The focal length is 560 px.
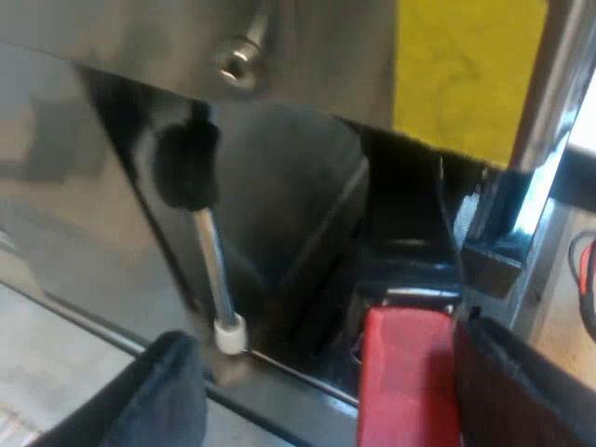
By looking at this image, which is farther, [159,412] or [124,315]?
[124,315]

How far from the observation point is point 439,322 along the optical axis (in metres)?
0.123

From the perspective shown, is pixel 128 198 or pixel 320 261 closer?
pixel 128 198

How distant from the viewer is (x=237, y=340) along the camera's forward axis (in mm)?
259

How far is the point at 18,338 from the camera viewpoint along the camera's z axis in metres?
0.299

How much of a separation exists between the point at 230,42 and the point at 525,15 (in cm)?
6.3

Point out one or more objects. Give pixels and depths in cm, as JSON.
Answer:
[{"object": "black knob", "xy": [187, 162], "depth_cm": 18.1}, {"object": "steam wand", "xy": [211, 270], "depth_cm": 23.0}, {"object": "espresso machine", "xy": [308, 57], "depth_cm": 12.1}, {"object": "yellow panel", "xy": [467, 66], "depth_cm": 10.4}]

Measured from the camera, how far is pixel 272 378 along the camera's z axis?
274 millimetres

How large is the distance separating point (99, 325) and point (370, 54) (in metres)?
0.238

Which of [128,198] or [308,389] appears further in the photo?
[308,389]

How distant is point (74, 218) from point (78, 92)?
8.1 cm

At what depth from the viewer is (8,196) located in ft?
0.859

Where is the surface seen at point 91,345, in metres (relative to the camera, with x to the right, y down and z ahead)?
(-0.110, 0.056, 0.294)

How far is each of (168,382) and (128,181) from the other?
11.8cm

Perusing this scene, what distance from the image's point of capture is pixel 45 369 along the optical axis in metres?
0.287

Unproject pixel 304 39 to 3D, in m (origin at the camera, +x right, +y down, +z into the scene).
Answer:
(0.000, -0.041, 0.118)

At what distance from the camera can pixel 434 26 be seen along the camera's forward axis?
0.102 m

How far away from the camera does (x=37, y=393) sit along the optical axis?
278 mm
